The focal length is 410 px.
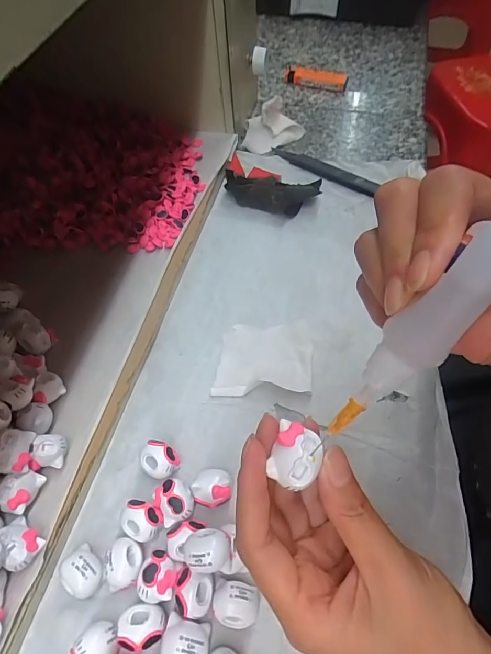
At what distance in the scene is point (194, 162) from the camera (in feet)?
1.357

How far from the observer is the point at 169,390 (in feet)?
0.998

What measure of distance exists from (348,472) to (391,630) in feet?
0.179

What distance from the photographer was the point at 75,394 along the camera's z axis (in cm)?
29.5

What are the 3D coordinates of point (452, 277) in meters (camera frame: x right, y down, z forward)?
(0.063, -0.015, 0.125)

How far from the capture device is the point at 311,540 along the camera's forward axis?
18.3cm

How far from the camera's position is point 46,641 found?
0.758ft

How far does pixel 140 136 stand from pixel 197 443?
30.6cm

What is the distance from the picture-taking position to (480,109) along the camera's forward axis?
0.978m

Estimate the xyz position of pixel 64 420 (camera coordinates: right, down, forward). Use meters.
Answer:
(-0.126, 0.066, 0.284)

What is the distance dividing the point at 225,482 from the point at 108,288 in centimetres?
19.6

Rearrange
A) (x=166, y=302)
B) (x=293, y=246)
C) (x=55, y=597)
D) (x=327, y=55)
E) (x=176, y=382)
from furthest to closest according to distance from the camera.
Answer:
(x=327, y=55) → (x=293, y=246) → (x=166, y=302) → (x=176, y=382) → (x=55, y=597)

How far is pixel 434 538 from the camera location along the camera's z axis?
0.243 meters

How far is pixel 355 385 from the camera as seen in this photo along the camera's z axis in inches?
11.99

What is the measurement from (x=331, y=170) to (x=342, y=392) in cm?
24.9

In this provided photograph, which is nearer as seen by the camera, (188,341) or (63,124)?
(188,341)

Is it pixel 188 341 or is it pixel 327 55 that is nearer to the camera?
pixel 188 341

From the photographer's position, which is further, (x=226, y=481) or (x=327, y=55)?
(x=327, y=55)

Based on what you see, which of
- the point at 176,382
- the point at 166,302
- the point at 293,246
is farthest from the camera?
the point at 293,246

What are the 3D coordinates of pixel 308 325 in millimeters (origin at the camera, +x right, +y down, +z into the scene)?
(51, -1, 331)

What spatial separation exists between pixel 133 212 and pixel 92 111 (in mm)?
139

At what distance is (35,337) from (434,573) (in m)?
0.282

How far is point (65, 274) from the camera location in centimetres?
36.1
